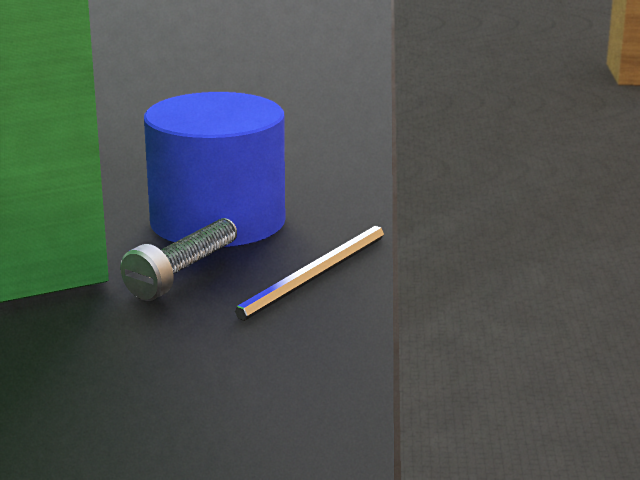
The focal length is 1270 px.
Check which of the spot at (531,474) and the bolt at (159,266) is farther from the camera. The spot at (531,474), I'd say.
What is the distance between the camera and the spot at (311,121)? 25 in.
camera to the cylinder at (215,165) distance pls It's 19 in away.
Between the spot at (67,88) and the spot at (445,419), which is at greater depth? Farther: the spot at (445,419)
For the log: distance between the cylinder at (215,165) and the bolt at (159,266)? I'd say 2 in.
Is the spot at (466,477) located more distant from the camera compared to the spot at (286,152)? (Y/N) Y
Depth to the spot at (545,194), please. Looks like 108 in.
